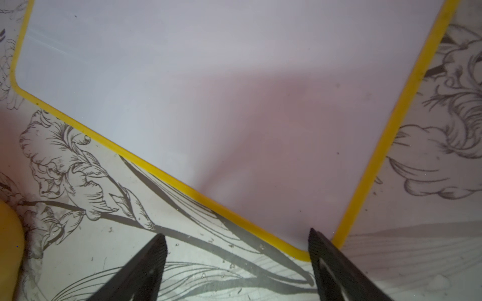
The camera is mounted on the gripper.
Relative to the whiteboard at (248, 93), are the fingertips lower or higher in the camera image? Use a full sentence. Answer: The fingertips are lower in the camera image.
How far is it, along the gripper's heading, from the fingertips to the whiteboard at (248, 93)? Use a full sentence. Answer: To be level with the whiteboard at (248, 93), the gripper must still advance 52 mm.
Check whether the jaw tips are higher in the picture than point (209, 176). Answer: No.
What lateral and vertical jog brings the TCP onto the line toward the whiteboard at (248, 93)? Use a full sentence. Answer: In the plane perpendicular to the gripper's axis, the tool must move to align with the whiteboard at (248, 93) by 7 mm right and 68 mm up.
